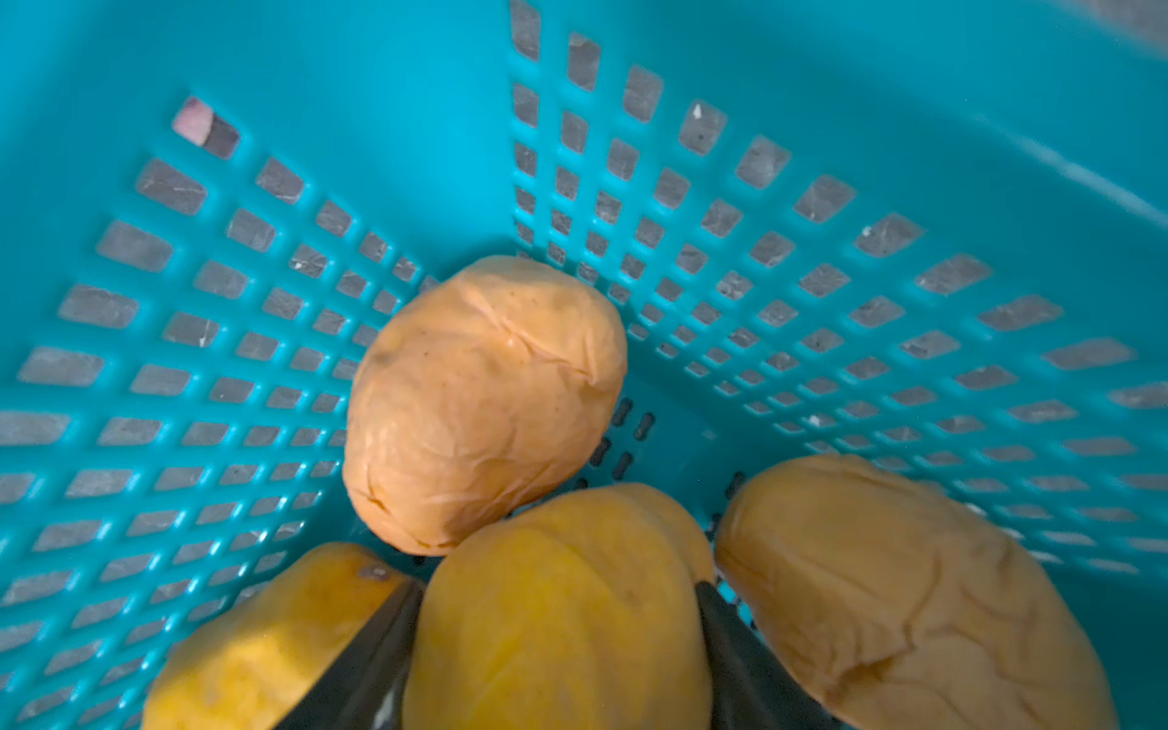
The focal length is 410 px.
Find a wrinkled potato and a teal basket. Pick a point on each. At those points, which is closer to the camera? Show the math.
Wrinkled potato: pixel (488, 378), depth ~ 9.0 cm
Teal basket: pixel (785, 140), depth ~ 5.7 cm
Depths: 5.7 < 9.0
Answer: teal basket
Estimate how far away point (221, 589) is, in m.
0.12
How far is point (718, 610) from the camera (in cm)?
8.1
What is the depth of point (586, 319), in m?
0.10
